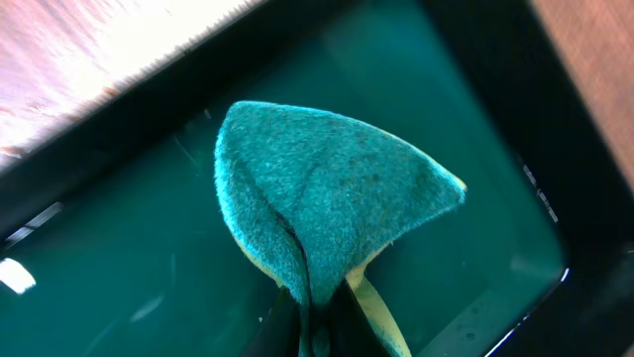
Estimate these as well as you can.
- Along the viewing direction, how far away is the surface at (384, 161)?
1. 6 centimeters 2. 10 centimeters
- 2
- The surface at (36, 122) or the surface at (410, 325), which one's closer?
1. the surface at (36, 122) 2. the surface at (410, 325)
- 1
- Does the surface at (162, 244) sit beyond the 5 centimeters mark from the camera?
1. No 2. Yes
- 2
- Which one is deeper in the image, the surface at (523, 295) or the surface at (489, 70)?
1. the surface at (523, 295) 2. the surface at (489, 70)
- 1
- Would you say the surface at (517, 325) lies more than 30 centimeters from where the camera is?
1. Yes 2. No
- 2
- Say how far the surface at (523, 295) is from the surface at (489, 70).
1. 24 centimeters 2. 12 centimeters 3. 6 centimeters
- 2
